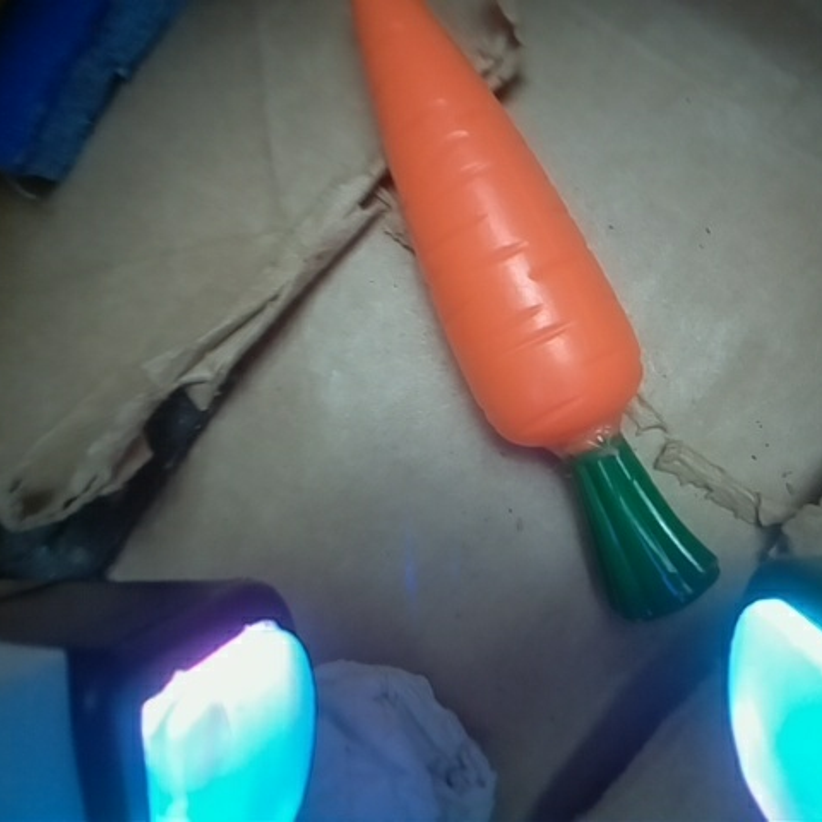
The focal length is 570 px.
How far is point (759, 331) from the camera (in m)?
0.109
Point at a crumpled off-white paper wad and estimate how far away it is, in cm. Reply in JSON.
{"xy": [405, 747], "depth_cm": 8.6}
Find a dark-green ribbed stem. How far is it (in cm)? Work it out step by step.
Location: (646, 533)
Edges: (570, 460), (683, 606)
Size in the image = √((683 - 570)² + (606 - 460)²) = 185 px
True size ≈ 3.0 cm
Depth = focal length × true size / size in the image = 570 × 3.0 / 185 = 9.2 cm
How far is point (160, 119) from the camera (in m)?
0.116
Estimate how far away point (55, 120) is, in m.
0.107
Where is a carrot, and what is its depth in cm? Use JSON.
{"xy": [506, 257], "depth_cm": 9.1}
